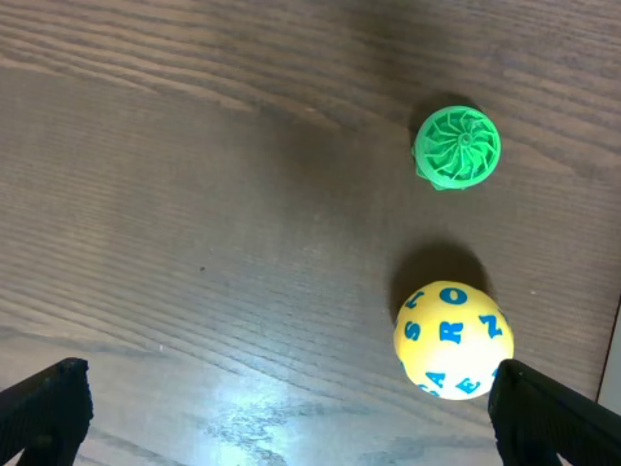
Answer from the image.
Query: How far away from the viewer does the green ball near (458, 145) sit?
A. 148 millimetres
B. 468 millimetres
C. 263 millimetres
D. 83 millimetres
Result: C
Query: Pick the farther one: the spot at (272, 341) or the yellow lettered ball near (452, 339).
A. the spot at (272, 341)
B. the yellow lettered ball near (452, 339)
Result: A
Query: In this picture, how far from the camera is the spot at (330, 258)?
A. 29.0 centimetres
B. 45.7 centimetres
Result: A
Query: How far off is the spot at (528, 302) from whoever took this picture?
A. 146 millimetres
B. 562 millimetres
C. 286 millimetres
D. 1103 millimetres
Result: C
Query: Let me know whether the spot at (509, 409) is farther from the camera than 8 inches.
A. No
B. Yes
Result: A
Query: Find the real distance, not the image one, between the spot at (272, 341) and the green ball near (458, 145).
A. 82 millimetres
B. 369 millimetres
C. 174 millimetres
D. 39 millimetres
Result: C
